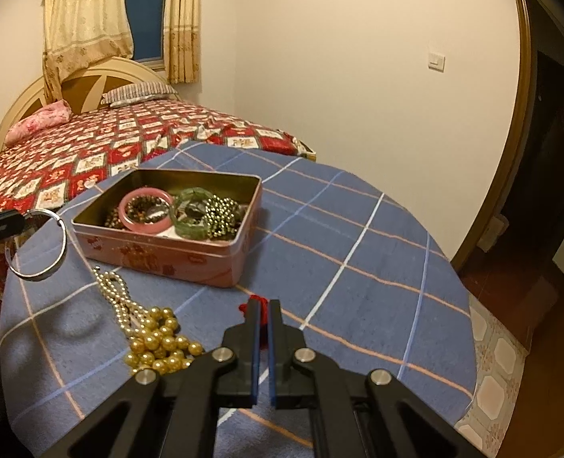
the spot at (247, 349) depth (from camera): 80 mm
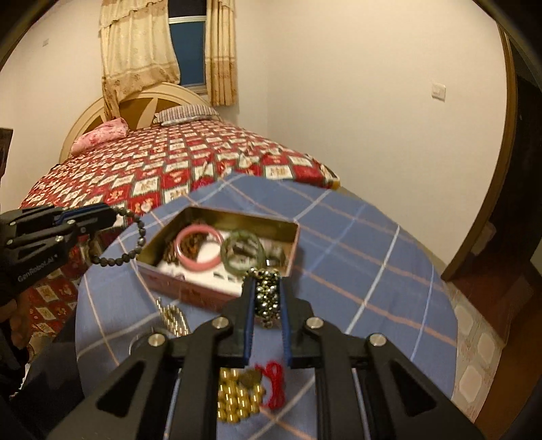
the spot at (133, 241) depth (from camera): 324 mm
